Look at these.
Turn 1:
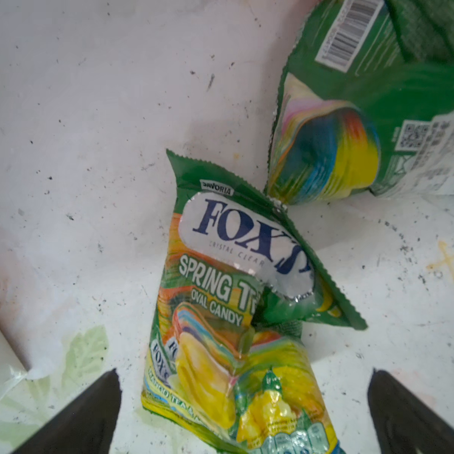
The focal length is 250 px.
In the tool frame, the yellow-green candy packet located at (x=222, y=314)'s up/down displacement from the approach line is 0.2 cm up.
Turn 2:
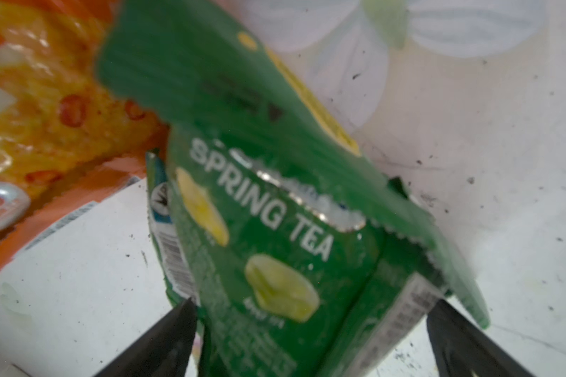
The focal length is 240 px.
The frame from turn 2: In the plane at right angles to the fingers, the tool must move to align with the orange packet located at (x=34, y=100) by 8.2 cm to the left and 7.5 cm up.
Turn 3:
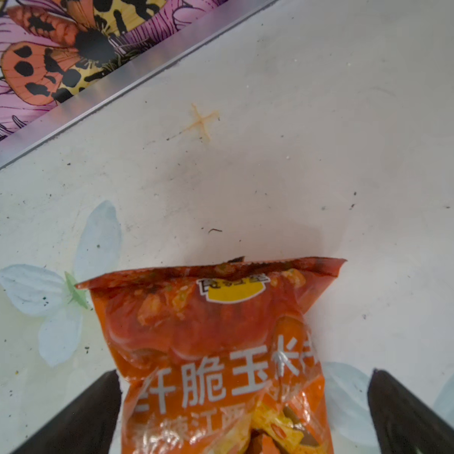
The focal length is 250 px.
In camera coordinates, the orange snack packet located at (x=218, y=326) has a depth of 10.2 cm.
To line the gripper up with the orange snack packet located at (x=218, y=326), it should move 0.9 cm to the left and 1.3 cm up.
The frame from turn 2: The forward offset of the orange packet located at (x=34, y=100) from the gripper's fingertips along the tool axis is 1.3 cm.
